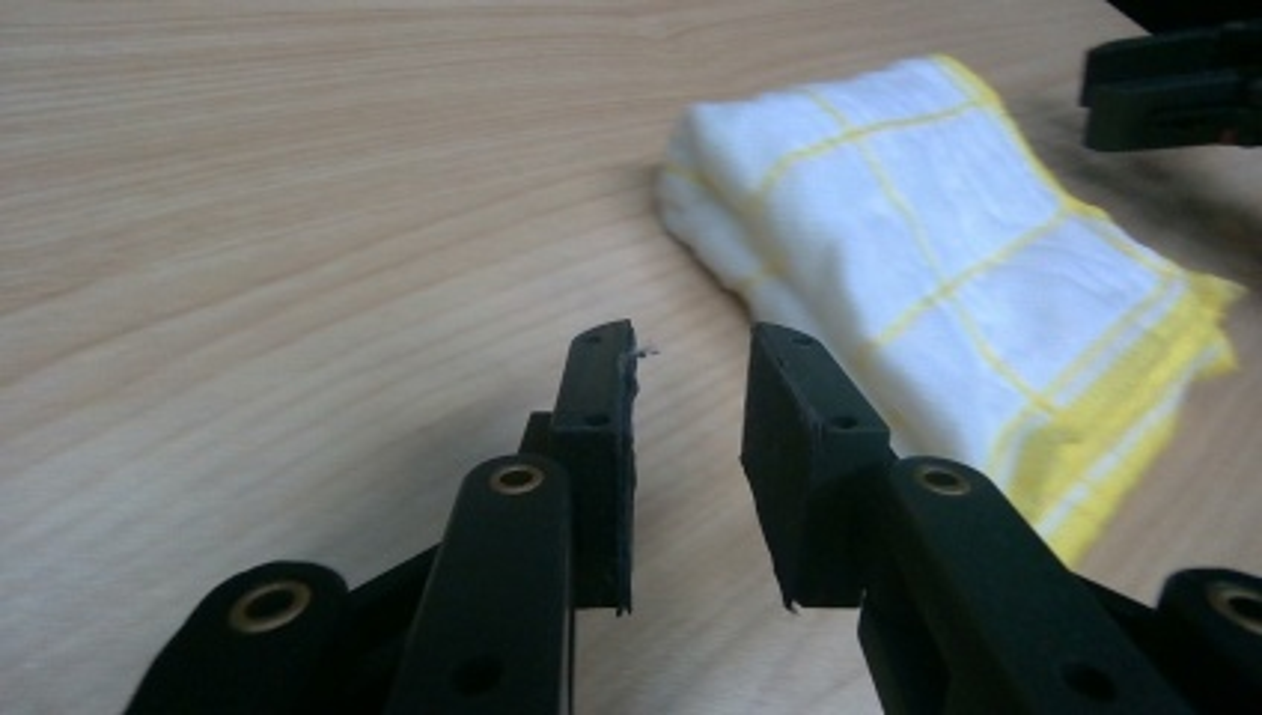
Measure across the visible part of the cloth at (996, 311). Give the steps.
Real size ~ 13.9 cm
Endpoints: (738, 102), (1162, 445)
Apparent size = sqrt((1162 - 738)**2 + (445 - 102)**2) = 545 px
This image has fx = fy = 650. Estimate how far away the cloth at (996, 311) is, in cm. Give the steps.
Distance = focal length * real size / apparent size = 650 * 13.9 / 545 = 16.6 cm
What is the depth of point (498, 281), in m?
0.148
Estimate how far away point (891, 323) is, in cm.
14.4
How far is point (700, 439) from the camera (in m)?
0.140
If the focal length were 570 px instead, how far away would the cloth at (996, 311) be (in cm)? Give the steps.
Distance = focal length * real size / apparent size = 570 * 13.9 / 545 = 14.5 cm
